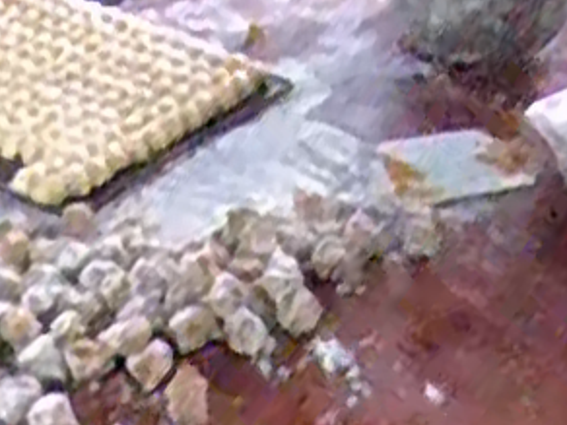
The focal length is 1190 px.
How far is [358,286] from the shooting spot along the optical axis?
984 millimetres

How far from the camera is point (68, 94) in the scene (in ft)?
3.947

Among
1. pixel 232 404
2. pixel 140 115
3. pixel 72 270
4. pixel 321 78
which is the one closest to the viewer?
pixel 232 404

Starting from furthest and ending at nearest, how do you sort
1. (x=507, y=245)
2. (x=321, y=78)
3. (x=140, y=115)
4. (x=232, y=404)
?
1. (x=321, y=78)
2. (x=140, y=115)
3. (x=507, y=245)
4. (x=232, y=404)

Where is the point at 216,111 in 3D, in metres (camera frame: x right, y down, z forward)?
(-0.066, -0.100, 1.176)

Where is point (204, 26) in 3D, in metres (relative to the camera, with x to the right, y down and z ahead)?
(-0.091, -0.216, 1.375)

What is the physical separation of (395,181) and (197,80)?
244 mm

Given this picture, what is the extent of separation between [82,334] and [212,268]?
0.113m

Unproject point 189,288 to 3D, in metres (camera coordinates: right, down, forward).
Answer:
(-0.073, 0.058, 0.922)

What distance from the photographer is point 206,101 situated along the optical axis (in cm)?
117.5

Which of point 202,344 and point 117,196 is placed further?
point 117,196

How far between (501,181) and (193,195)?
11.14 inches

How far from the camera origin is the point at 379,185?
43.49 inches

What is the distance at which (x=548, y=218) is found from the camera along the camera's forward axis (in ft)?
3.462

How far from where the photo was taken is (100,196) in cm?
105.2

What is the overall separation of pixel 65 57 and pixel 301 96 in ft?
0.841

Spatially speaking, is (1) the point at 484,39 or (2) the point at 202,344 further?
(1) the point at 484,39

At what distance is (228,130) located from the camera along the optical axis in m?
1.175

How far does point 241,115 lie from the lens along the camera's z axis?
3.915 feet

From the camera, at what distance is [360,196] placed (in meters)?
1.085

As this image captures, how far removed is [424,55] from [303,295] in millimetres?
462

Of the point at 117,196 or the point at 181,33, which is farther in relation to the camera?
the point at 181,33

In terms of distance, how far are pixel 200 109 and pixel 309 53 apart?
0.211m
